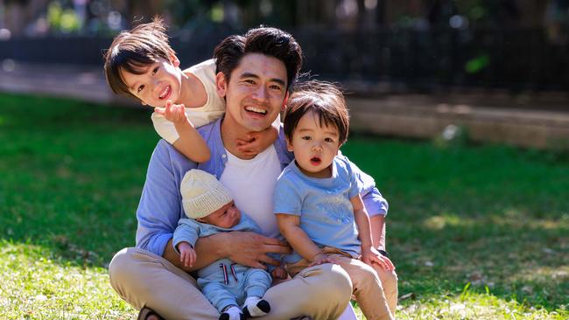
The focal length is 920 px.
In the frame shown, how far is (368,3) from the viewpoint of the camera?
88.8 feet

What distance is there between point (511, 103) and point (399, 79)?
8.17 feet

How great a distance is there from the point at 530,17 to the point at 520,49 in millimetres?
4063

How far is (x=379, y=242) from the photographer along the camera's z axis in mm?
4203

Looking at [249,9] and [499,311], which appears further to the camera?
[249,9]

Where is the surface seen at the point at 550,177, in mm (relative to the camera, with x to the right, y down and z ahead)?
(2848, 183, 9836)

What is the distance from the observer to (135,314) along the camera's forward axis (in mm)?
4629

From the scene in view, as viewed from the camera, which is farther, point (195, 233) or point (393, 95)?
point (393, 95)

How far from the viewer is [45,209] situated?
786cm

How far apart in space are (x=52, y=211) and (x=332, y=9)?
1808cm

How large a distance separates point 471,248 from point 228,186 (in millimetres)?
3406

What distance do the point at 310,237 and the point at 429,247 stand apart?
126 inches

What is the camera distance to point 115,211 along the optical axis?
8.06 metres

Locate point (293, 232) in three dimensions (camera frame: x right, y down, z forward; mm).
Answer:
(39, 305, 3877)

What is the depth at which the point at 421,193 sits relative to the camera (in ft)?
30.5

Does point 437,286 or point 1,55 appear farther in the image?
point 1,55

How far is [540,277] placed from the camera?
597cm

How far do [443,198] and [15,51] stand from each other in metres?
27.7

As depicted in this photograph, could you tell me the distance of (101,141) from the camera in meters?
13.7

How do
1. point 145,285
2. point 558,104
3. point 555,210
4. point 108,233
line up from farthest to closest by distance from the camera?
point 558,104, point 555,210, point 108,233, point 145,285

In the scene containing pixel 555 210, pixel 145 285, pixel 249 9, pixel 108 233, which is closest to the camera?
pixel 145 285

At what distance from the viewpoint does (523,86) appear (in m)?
14.3

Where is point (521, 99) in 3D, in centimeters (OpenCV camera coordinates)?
(374, -96, 1451)
